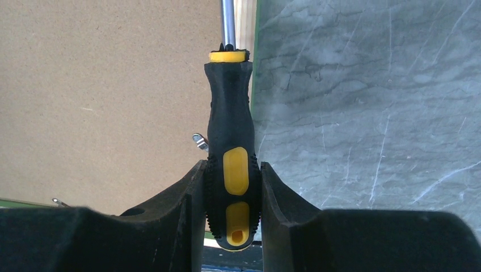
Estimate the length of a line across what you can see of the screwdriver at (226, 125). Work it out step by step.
Real size ≈ 2.1 cm
Opposite edges: (208, 125), (253, 125)
Size in the image = 253 - 208 = 45 px
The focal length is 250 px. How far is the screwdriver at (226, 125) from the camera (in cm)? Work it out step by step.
Distance = focal length × real size / size in the image = 250 × 2.1 / 45 = 11.7 cm
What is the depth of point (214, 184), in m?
0.12
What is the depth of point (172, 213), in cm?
6.9
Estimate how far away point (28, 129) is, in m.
0.20
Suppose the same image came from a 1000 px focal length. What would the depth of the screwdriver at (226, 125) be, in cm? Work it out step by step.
Distance = focal length × real size / size in the image = 1000 × 2.1 / 45 = 46.7 cm
